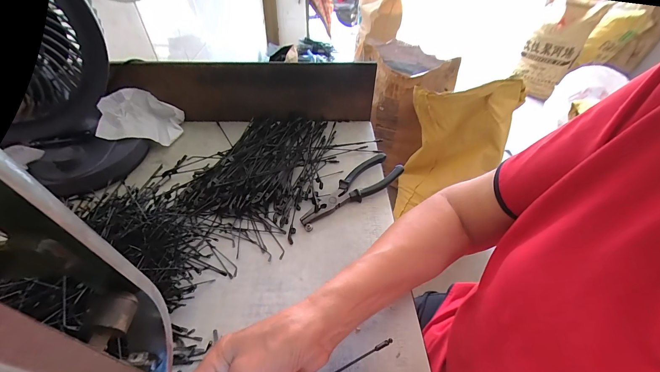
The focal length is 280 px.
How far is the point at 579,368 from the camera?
0.18 meters

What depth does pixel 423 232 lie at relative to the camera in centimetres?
28.9

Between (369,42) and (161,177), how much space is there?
37.24 inches

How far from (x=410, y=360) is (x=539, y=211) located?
0.19 m

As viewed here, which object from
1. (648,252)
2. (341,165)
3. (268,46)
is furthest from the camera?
(268,46)

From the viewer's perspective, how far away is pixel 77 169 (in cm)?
39.8

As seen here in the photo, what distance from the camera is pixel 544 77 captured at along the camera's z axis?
2263mm

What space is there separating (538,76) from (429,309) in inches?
103.46

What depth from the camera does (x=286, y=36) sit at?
218.3 cm

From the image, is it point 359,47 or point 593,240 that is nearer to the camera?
point 593,240

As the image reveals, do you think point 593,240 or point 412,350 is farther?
point 412,350

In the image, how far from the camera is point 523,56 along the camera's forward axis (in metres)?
2.20

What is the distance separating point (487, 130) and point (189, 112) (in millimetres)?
883

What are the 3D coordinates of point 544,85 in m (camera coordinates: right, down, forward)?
(1.744, -0.820, 2.288)

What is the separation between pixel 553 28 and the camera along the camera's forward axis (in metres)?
2.04

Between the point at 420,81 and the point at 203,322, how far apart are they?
105.7cm

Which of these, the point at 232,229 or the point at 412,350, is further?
the point at 232,229

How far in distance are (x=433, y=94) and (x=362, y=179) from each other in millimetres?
604

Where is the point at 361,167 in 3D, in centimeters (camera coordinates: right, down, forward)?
(5.1, -2.9, 45.2)

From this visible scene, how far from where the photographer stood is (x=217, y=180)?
0.41m

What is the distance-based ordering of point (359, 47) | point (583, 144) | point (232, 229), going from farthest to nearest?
point (359, 47) > point (232, 229) > point (583, 144)

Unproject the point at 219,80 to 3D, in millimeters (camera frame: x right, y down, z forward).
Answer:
(-195, -186, 495)

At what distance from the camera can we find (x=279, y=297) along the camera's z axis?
0.32 m
